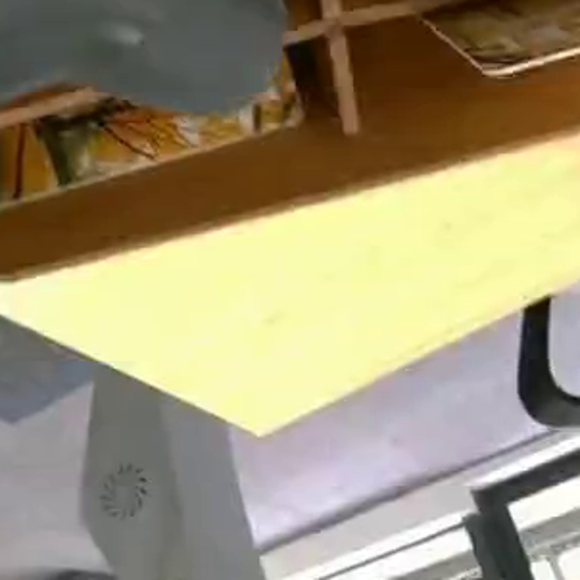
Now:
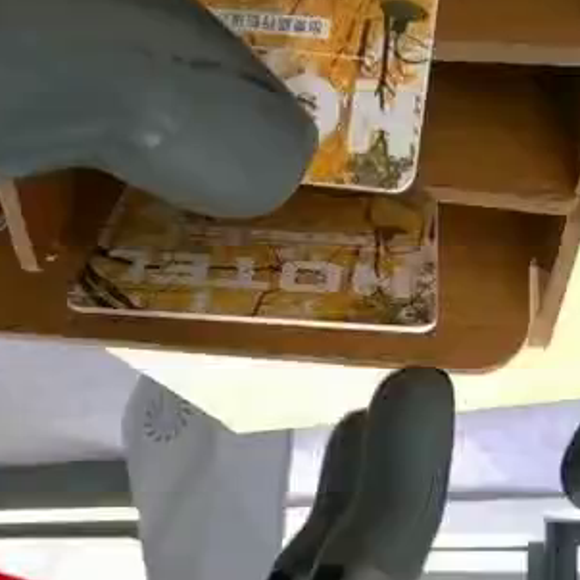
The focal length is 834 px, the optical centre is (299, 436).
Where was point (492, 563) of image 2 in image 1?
[440, 550]
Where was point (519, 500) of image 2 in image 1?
[441, 483]
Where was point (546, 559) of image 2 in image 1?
[485, 528]
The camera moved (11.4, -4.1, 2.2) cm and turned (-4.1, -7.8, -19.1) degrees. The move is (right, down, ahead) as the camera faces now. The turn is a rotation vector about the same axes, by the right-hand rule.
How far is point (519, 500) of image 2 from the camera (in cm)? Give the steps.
Match in image 1: (441, 483)
Lens distortion: small
Without the rotation = (441, 483) rotated by (4.1, 7.8, 19.1) degrees = (544, 489)
Shift in x = 544 - 519 = 25 px
Pixels from centre = 544 - 299 = 245 px
Depth = (focal length * move right - pixels from centre * move ahead) / shift = (834 * 11.4 - 245 * 2.2) / 25 = (9507.6 - 539) / 25 = 8968.6 / 25 = 358.7 cm
